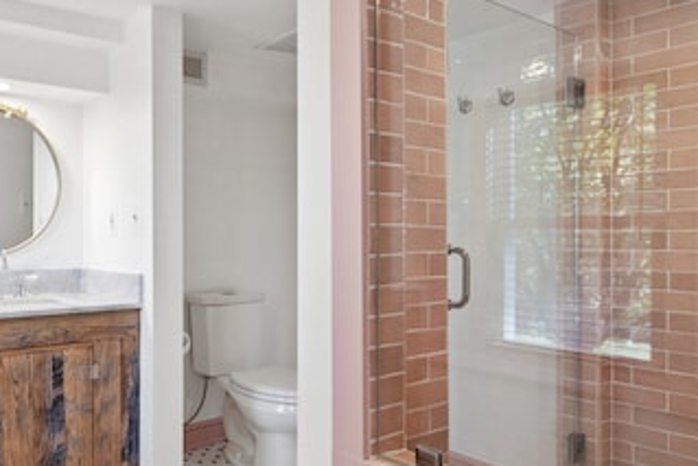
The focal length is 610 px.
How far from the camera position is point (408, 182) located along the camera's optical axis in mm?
1681

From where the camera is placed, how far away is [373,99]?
1608 millimetres

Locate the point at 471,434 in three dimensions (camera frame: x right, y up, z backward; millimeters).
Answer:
(324, -569, -1838)

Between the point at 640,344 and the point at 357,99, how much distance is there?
132 cm

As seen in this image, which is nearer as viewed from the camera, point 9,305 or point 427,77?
point 427,77

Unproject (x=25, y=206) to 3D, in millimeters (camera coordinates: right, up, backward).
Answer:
(-1515, 125, -2620)

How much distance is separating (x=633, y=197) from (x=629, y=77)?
0.39m

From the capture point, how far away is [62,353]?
2197mm

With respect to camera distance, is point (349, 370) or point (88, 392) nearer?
point (349, 370)

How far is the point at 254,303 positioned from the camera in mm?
3386

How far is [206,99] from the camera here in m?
3.35

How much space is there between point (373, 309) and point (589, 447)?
1071mm

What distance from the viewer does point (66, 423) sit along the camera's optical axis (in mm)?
2201

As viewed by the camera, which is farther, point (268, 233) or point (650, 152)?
point (268, 233)

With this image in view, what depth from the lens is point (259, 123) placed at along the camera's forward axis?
3.62 metres

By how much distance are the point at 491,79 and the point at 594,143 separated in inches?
16.2

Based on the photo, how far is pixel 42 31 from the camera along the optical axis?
2.28m

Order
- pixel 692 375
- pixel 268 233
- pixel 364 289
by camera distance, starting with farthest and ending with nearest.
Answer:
pixel 268 233, pixel 692 375, pixel 364 289

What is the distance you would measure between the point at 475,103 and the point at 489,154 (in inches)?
7.3

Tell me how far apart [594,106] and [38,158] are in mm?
2290

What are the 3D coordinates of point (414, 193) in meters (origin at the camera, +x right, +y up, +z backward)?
(0.16, 0.11, -1.70)

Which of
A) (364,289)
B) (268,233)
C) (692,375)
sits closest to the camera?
(364,289)

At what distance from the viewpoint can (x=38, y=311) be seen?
2.11 meters
